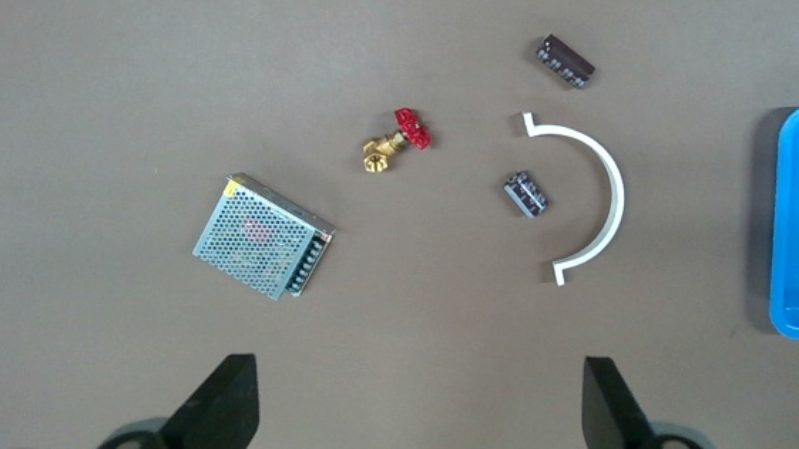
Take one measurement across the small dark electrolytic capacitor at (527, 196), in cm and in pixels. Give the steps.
Real size ~ 5.2 cm
Edges: (512, 176), (541, 213)
Size in pixels = sqrt((541 - 512)**2 + (213 - 176)**2) = 47 px
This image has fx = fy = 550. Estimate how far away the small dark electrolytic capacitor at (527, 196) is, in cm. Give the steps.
Depth = focal length * real size / size in pixels = 550 * 5.2 / 47 = 60.9 cm
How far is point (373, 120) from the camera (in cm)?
62.7
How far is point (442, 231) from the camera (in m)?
0.644
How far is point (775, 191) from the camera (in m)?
0.597
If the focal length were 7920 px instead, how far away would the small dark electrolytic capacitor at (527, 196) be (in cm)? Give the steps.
Depth = focal length * real size / size in pixels = 7920 * 5.2 / 47 = 876.3 cm
